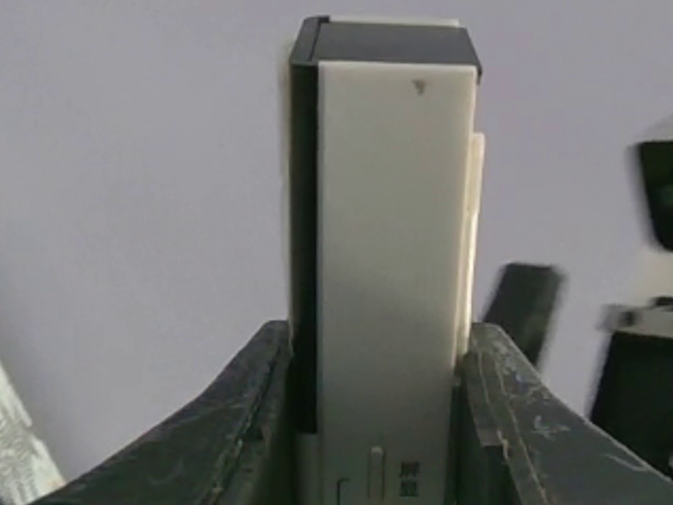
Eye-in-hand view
From where the picture was taken, the spot at (665, 408) is about 10.9 in away.
The spot at (190, 22) is farther from the camera than the remote control located at (389, 238) by 27.0 in.
Of the two, the spot at (578, 56) and the spot at (444, 457), the farther is the spot at (578, 56).
Seen from the camera, the spot at (217, 264) lies further off than the spot at (419, 219) by about 28.2 in.
